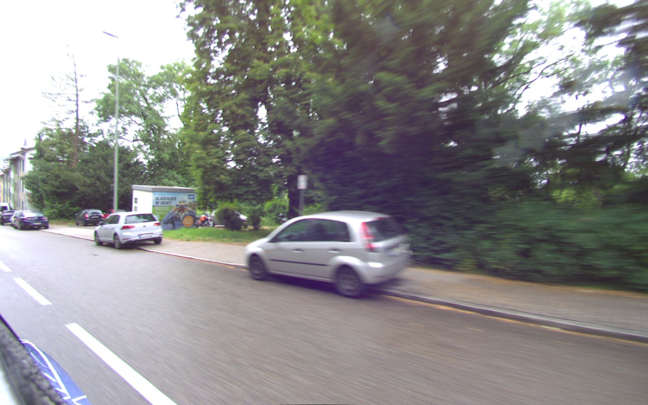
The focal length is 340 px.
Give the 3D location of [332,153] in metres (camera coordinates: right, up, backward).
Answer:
(0.38, 1.30, -9.43)

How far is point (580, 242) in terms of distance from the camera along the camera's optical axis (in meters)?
6.05

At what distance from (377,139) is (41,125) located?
144 ft

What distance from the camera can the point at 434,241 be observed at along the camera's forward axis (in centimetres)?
802

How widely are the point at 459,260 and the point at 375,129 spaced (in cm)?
362

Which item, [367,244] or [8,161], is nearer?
[367,244]

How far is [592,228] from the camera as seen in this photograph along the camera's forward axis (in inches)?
247

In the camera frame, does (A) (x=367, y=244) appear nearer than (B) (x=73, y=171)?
Yes

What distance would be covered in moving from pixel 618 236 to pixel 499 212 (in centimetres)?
195

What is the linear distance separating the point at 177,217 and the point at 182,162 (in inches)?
954

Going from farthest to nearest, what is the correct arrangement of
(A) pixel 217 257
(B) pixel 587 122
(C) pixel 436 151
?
1. (A) pixel 217 257
2. (C) pixel 436 151
3. (B) pixel 587 122

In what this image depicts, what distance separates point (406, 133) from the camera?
7.74m

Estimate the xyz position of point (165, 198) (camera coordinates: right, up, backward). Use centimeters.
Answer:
(-977, 19, -2143)

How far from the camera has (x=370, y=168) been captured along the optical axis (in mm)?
8980

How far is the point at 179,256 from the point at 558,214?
35.6ft

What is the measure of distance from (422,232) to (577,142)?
3.59 meters

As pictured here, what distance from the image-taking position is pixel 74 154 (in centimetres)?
3927

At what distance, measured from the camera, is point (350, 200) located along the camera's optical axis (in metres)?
9.36

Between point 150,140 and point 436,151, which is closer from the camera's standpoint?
point 436,151

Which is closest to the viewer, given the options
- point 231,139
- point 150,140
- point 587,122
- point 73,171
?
point 587,122

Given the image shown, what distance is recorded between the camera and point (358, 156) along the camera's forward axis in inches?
345

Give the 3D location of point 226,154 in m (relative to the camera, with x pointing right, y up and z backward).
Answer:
(-4.41, 2.17, -16.14)

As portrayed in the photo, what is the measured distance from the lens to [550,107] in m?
7.53
